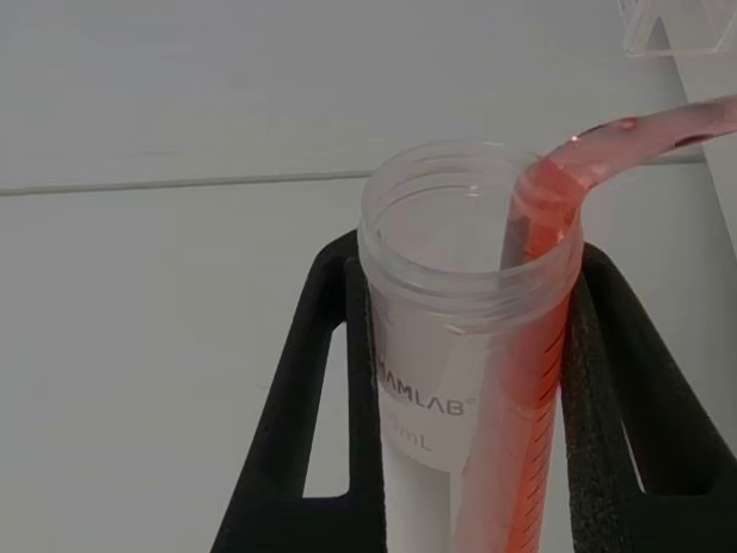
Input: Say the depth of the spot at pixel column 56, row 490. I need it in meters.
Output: Around 0.344 m.
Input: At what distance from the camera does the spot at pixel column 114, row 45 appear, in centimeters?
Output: 45.4 cm, roughly.
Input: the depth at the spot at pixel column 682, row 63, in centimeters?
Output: Approximately 42.0 cm.
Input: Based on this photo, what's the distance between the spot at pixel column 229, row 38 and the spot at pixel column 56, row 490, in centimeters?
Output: Close to 26.5 cm.
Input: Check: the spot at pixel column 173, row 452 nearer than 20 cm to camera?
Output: No
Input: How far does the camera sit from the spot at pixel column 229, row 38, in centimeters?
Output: 45.6 cm, roughly.
